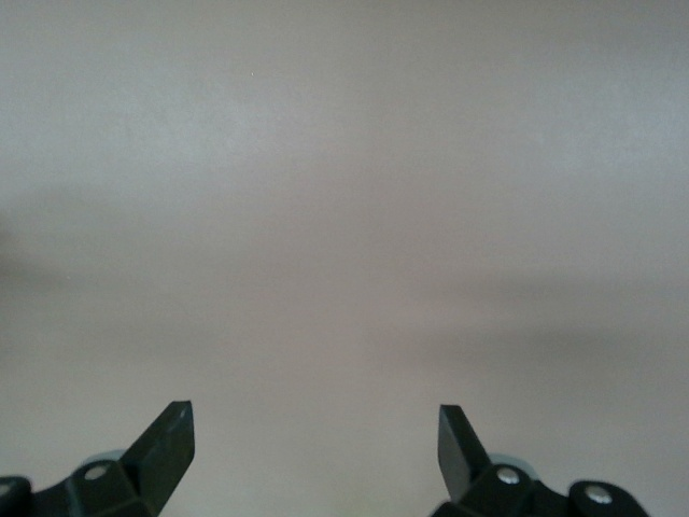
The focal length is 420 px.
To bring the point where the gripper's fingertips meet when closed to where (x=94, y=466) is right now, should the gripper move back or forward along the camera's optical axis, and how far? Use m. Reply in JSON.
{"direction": "back", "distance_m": 0.057}

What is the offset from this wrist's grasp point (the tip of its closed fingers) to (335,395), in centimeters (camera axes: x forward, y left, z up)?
(42.4, 0.6, -13.2)

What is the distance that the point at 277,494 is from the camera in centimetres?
62.2

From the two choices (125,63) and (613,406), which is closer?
(125,63)

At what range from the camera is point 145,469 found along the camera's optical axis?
114 mm

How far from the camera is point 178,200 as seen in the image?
0.546 m

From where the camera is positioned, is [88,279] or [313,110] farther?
[88,279]

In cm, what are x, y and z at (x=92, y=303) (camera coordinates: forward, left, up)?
(57.8, 35.7, -6.0)

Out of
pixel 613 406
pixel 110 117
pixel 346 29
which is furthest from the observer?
pixel 613 406

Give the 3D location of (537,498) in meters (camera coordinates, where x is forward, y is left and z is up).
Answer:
(0.100, -0.046, -0.058)

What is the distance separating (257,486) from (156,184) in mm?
460

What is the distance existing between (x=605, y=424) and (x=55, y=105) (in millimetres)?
853

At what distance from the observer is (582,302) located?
1.792 feet

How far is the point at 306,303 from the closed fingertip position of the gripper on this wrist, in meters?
0.403

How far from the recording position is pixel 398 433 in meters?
0.594

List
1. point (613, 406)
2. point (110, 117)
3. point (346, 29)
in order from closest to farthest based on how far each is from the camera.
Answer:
1. point (346, 29)
2. point (110, 117)
3. point (613, 406)

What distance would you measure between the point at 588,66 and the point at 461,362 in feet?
1.318

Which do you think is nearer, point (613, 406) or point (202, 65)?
point (202, 65)

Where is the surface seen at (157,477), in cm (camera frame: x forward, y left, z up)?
(12.1, 5.5, -6.4)

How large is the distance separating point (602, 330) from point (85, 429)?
75.1 centimetres

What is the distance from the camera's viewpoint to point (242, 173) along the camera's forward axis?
535 millimetres

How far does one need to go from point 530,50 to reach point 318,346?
458 mm

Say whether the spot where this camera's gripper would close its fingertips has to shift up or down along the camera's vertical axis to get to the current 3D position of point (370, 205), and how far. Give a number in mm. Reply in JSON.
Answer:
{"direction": "up", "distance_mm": 130}

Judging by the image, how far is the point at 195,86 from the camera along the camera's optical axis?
0.518m

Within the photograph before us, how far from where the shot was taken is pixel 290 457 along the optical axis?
60.9 centimetres

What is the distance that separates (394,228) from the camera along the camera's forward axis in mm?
540

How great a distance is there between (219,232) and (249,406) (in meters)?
0.253
